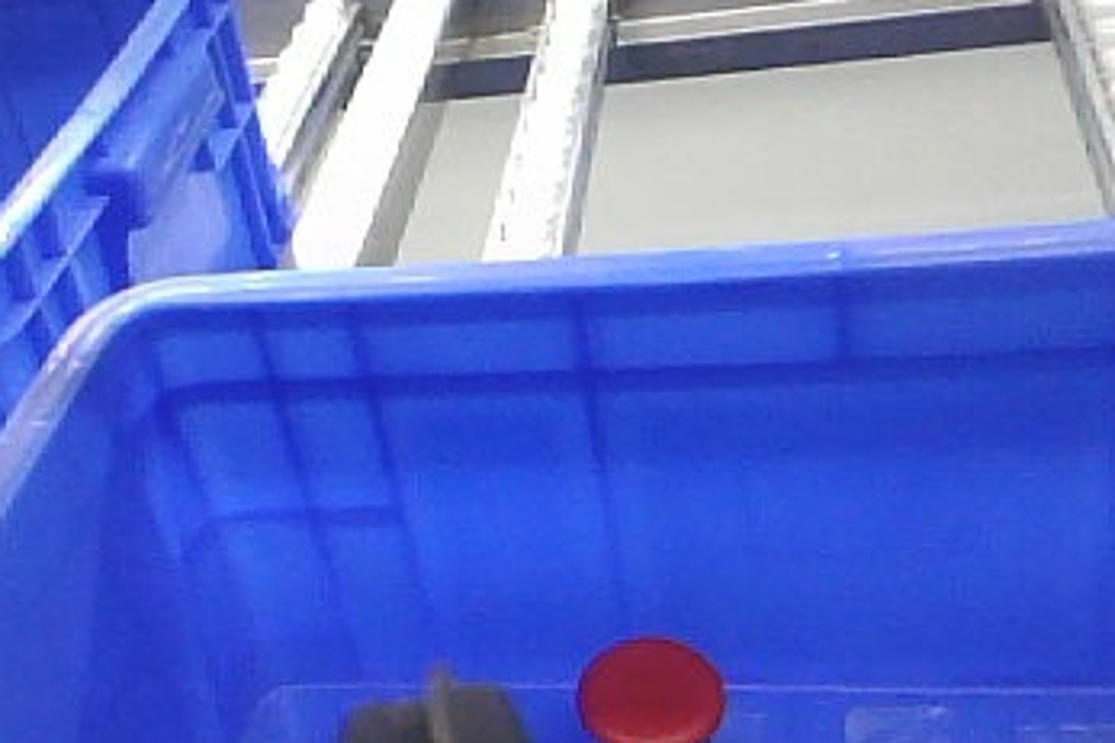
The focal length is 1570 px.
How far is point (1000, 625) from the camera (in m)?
0.455
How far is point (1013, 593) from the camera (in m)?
0.448
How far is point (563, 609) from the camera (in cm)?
48.2
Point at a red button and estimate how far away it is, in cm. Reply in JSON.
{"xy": [647, 693], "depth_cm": 40.4}
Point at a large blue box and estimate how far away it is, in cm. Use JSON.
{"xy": [4, 133], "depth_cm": 77.7}
